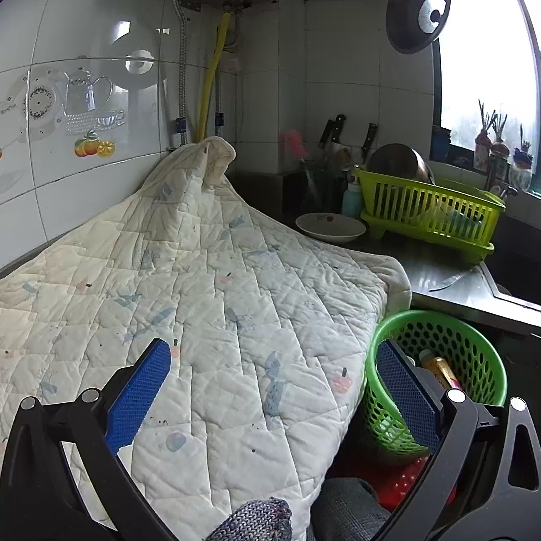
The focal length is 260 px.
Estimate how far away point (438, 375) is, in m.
0.361
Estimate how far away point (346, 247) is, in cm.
59.7
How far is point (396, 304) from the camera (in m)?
0.436
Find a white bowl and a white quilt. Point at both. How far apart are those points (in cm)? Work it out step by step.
White bowl: at (323, 226), depth: about 69.7 cm
White quilt: at (267, 316), depth: about 37.1 cm
Difference across the image: about 23.9 cm
Depth difference = 69.7 - 37.1 = 32.6 cm
Total distance = sqrt(difference across the image^2 + depth difference^2) = sqrt(23.9^2 + 32.6^2) = 40.4 cm
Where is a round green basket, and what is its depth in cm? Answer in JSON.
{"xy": [471, 356], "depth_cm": 36.6}
